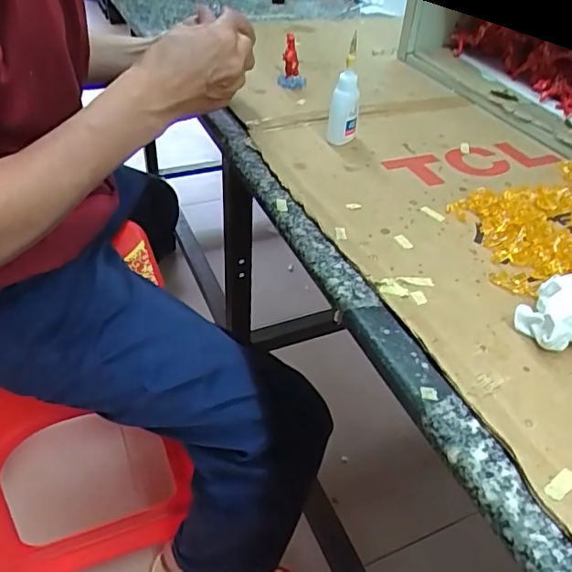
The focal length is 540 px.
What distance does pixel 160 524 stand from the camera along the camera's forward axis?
0.823 meters

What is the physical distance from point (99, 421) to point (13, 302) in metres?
0.662

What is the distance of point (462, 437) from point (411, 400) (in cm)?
3.3

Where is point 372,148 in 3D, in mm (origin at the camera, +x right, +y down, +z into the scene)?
(82, -131, 510)

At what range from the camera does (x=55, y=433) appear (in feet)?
3.617

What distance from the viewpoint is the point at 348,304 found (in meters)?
0.351

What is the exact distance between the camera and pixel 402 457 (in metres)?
1.077

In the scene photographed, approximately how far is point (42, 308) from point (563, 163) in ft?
1.667

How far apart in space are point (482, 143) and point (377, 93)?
146 mm

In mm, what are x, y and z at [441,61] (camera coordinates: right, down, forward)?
(206, -297, 711)

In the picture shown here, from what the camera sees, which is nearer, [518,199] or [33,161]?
[33,161]

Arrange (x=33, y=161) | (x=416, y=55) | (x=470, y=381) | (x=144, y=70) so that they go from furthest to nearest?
1. (x=416, y=55)
2. (x=144, y=70)
3. (x=33, y=161)
4. (x=470, y=381)

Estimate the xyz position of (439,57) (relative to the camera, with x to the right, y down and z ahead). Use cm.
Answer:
(20.3, -30.4, 71.3)

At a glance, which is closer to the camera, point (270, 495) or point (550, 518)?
point (550, 518)

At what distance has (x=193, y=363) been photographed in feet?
1.789

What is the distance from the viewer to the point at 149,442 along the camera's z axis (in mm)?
1043

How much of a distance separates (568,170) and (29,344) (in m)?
0.525

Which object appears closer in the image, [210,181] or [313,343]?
[313,343]

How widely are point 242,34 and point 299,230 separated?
186 mm

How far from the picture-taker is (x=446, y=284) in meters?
0.360

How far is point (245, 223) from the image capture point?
2.617 feet

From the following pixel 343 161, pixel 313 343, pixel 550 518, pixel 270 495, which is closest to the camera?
pixel 550 518

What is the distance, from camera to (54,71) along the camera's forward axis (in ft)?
1.748
